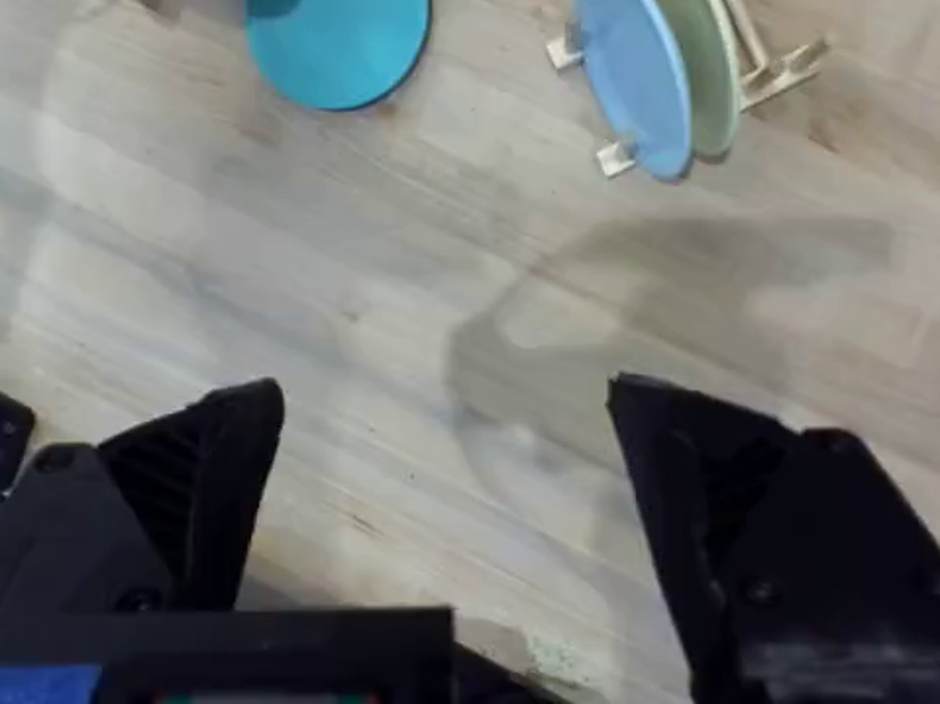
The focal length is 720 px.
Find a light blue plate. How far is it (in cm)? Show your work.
Position in the image: (334, 46)
Opposite edges: (252, 53), (418, 53)
Span in pixels = 418 - 252 = 166 px
Actual span ≈ 10.5 cm
Distance = focal length * actual span / span in pixels = 720 * 10.5 / 166 = 45.5 cm
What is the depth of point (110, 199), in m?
0.481
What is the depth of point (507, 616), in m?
0.476
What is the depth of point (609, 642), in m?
0.466
